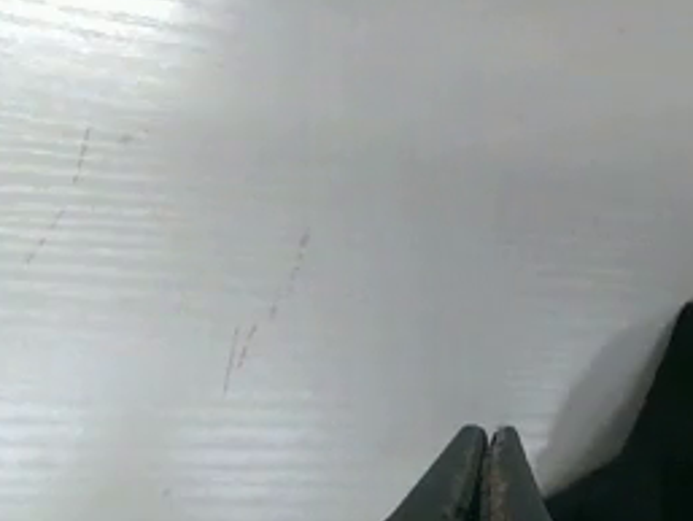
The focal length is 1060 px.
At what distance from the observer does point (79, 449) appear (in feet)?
0.897

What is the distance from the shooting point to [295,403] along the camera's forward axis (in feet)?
0.900

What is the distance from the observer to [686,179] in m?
0.266

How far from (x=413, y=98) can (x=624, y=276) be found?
7.2cm

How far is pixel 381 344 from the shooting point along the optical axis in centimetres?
27.2

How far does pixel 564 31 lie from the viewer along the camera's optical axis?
25.4 cm

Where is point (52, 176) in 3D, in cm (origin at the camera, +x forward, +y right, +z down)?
(25.5, -6.5, -1.9)

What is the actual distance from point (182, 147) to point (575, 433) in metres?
0.126

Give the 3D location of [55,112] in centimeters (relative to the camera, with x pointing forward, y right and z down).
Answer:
(25.2, -6.4, -3.3)

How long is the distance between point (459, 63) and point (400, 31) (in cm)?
1.6

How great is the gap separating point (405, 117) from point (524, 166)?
0.105ft

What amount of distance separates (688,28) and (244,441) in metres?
0.153

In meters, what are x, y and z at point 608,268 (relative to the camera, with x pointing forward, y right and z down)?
(0.271, 0.068, 0.002)

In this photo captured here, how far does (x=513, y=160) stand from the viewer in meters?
0.262

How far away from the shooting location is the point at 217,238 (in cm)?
26.2

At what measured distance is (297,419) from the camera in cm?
27.5

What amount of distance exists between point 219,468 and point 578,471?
0.096m

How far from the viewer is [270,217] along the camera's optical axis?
262 mm
